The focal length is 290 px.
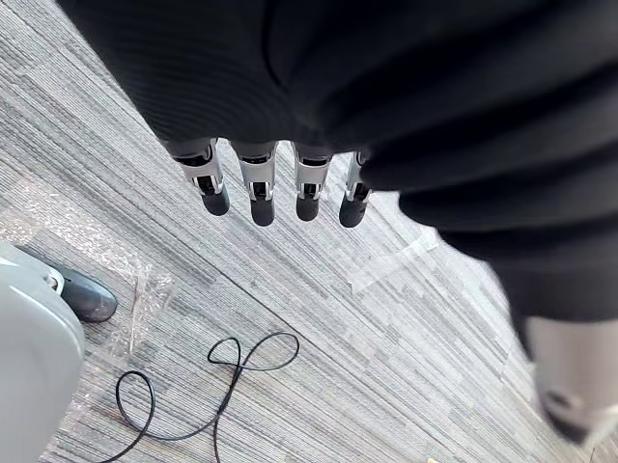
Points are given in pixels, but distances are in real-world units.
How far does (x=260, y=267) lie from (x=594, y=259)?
0.603 meters

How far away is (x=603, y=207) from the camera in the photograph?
0.251 ft

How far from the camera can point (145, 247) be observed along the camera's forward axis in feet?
1.791

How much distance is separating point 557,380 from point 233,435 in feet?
2.152

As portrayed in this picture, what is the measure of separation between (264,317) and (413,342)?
479 millimetres

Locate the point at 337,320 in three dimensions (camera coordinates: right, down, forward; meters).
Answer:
(0.054, 0.202, 0.744)

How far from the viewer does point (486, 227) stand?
0.094 meters

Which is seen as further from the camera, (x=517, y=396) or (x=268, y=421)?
(x=517, y=396)

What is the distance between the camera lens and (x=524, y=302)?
11.3 cm

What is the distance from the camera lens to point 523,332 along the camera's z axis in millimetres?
127

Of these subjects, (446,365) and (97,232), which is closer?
(97,232)

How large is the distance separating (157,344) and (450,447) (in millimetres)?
945

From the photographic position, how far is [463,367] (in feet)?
3.188

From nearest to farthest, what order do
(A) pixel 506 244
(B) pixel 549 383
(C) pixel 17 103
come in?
(A) pixel 506 244 < (B) pixel 549 383 < (C) pixel 17 103

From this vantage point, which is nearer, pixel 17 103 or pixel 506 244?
pixel 506 244

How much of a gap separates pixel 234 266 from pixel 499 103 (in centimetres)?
60.2

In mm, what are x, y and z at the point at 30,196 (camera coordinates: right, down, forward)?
(-463, -75, 468)

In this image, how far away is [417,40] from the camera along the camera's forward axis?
2.53 inches

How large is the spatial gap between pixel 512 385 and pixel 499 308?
0.310 meters

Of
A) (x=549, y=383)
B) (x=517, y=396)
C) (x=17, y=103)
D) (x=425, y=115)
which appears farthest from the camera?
(x=517, y=396)

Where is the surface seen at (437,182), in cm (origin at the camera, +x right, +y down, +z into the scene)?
(3.8, -1.8, 9.1)

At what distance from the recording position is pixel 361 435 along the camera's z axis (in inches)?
30.27

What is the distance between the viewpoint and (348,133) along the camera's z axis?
6.7 cm
